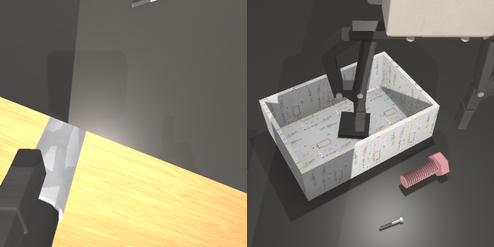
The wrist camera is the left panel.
Q: What is the fingertip distance to the bolt at (141, 2)?
A) 13.1in
B) 8.4in
A: B) 8.4in
